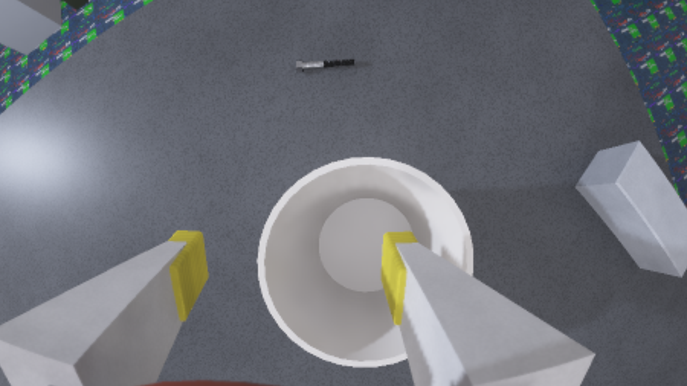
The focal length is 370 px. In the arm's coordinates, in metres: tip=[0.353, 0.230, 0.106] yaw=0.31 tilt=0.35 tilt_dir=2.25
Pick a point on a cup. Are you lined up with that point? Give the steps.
Cup: pixel (342, 255)
Where the gripper would land: (322, 235)
Offset right in the picture ≈ 0.012 m
Offset up in the picture ≈ -0.012 m
Picture right, in the arm's axes = (cos(yaw), sin(yaw)) = (cos(0.31), sin(0.31)) = (0.952, 0.305)
Picture up, in the arm's axes = (-sin(yaw), cos(yaw)) = (-0.305, 0.952)
Move = offset right · picture right + offset up · picture up = 0.012 · (0.952, 0.305) + (-0.012) · (-0.305, 0.952) = (0.015, -0.008) m
New position = tip + move = (0.353, 0.230) + (0.015, -0.008) = (0.368, 0.222) m
Distance to move = √(0.015² + (-0.008)²) = 0.017 m
Lined up (within 0.02 m)? 0.017 < 0.02, so yes
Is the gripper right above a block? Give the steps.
Block: pixel (641, 208)
Where the gripper would land: (322, 235)
Offset right in the picture ≈ 0.188 m
Offset up in the picture ≈ 0.008 m
Picture right, in the arm's axes = (cos(yaw), sin(yaw)) = (cos(0.31), sin(0.31)) = (0.952, 0.305)
Picture up, in the arm's axes = (-sin(yaw), cos(yaw)) = (-0.305, 0.952)
Move = offset right · picture right + offset up · picture up = 0.188 · (0.952, 0.305) + 0.008 · (-0.305, 0.952) = (0.177, 0.065) m
New position = tip + move = (0.353, 0.230) + (0.177, 0.065) = (0.530, 0.295) m
Distance to move = √(0.177² + 0.065²) = 0.189 m
Lined up (within 0.02 m)? 0.189 ≥ 0.02, so no
